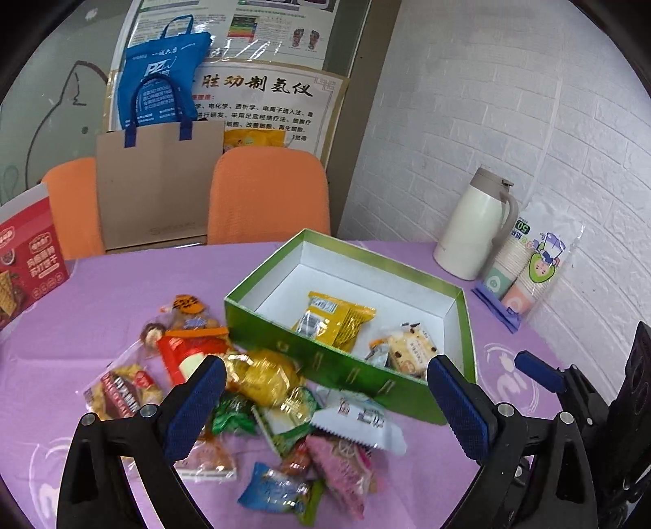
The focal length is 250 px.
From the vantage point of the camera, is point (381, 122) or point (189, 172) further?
point (381, 122)

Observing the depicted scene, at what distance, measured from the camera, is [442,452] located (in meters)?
0.20

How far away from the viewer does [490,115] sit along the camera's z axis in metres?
0.42

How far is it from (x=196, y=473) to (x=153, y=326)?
0.504ft

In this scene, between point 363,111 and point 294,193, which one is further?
point 363,111

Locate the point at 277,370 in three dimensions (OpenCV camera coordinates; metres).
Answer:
(-0.035, 0.060, 0.171)

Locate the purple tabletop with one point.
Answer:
[101,293]

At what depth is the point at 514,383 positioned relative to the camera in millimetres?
290

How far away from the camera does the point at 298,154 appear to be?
0.65 meters

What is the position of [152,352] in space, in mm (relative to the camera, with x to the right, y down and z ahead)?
(-190, 73, 220)

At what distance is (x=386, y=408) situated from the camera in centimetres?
23.9

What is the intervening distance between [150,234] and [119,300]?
0.47 m

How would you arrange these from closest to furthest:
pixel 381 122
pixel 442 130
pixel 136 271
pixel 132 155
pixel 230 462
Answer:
pixel 230 462, pixel 136 271, pixel 132 155, pixel 442 130, pixel 381 122

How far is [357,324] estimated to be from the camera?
11.46 inches

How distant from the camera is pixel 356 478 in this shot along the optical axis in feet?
0.47

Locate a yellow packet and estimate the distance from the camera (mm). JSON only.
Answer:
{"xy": [338, 317], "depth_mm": 280}

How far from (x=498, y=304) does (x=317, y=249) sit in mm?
382

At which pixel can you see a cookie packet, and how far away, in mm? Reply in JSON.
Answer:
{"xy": [411, 349], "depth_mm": 267}

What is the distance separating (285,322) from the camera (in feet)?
1.02

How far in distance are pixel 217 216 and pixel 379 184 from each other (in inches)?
23.70

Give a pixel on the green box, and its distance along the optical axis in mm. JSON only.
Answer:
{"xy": [326, 366], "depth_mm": 226}
